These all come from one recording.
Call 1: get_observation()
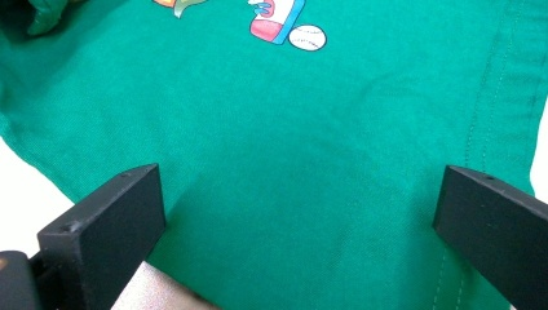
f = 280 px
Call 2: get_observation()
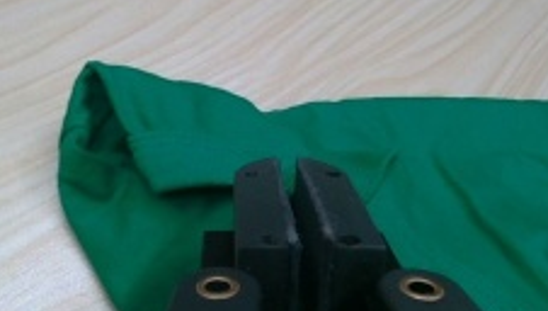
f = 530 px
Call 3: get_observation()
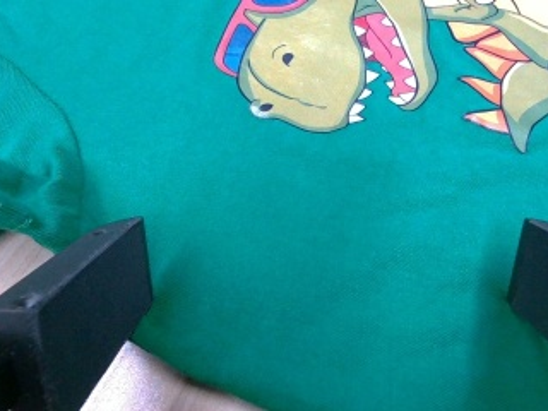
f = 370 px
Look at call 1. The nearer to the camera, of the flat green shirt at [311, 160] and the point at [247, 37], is the flat green shirt at [311, 160].
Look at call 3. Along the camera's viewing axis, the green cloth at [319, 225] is 9.3 centimeters out.
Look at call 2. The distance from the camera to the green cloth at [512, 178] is 21.0 centimeters.
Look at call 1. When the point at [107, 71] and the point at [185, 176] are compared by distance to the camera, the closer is the point at [185, 176].
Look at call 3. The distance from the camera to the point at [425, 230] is 9.1 centimeters.
